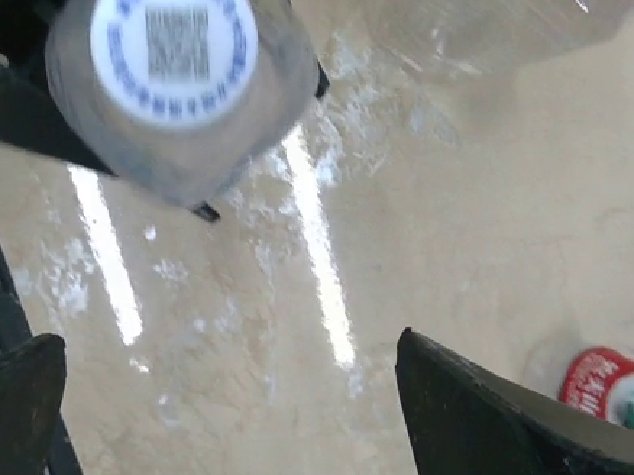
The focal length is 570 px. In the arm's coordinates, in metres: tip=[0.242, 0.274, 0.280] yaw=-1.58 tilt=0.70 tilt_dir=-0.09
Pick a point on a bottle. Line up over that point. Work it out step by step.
Bottle: pixel (183, 60)
Going straight down, the gripper lands at: (208, 228)
Gap right in the picture: about -0.010 m
Gap up in the picture: about 0.063 m
Picture right, in the arm's axes = (cos(yaw), sin(yaw)) = (cos(-1.58), sin(-1.58)) = (-0.009, -1.000)
Picture up, in the arm's axes = (-sin(yaw), cos(yaw)) = (1.000, -0.009)
Move = gap right * picture right + gap up * picture up = -0.010 * (-0.009, -1.000) + 0.063 * (1.000, -0.009) = (0.063, 0.009) m
New position = tip + move = (0.242, 0.274) + (0.063, 0.009) = (0.305, 0.283) m
Length of the move = sqrt(0.063^2 + 0.009^2) = 0.064 m
Lined up before the move (within 0.02 m)? 0.064 >= 0.02, so no
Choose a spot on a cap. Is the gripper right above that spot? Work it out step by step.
Cap: pixel (172, 19)
Going straight down, the gripper lands at: (208, 228)
Gap right in the picture: about -0.012 m
Gap up in the picture: about 0.070 m
Picture right, in the arm's axes = (cos(yaw), sin(yaw)) = (cos(-1.58), sin(-1.58)) = (-0.009, -1.000)
Picture up, in the arm's axes = (-sin(yaw), cos(yaw)) = (1.000, -0.009)
Move = gap right * picture right + gap up * picture up = -0.012 * (-0.009, -1.000) + 0.070 * (1.000, -0.009) = (0.070, 0.011) m
New position = tip + move = (0.242, 0.274) + (0.070, 0.011) = (0.312, 0.285) m
Length of the move = sqrt(0.070^2 + 0.011^2) = 0.071 m
Lined up (within 0.02 m)? 0.071 >= 0.02, so no
